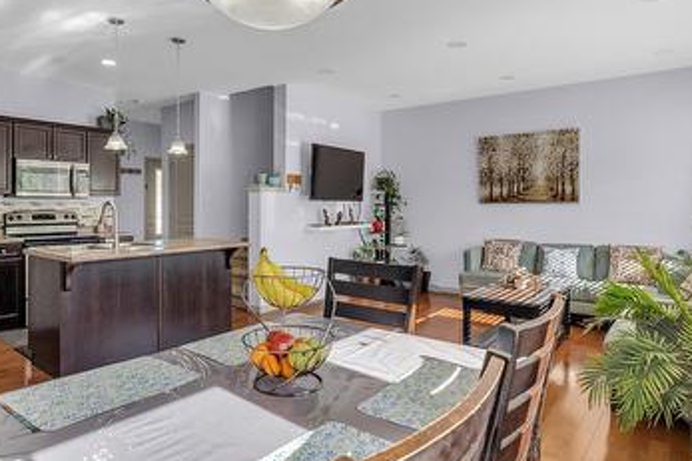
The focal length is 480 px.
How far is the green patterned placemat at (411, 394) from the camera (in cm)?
129.2
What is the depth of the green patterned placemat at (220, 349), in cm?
160.6
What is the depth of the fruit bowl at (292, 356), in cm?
129.1
